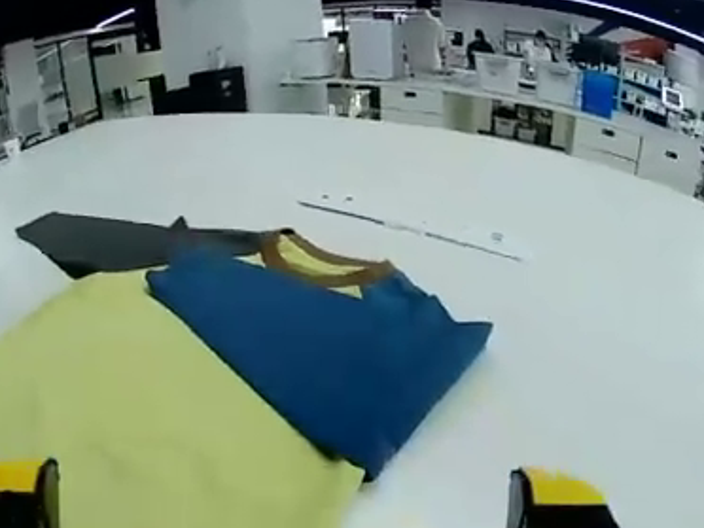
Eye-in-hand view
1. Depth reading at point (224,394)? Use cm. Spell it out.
Twenty-four centimetres.
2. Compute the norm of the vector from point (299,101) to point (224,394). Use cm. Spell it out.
Two hundred ninety centimetres.
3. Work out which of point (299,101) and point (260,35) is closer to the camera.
Point (260,35).
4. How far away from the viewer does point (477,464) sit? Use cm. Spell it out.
Twenty centimetres.
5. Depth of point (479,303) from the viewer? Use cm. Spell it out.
Thirty-four centimetres.
